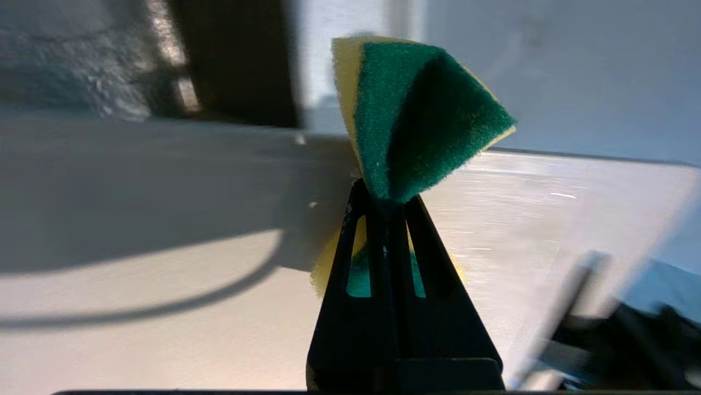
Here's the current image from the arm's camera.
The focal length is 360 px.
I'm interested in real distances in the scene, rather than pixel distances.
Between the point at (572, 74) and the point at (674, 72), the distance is 8cm.
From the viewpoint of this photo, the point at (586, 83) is 38cm away.
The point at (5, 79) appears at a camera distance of 35cm.
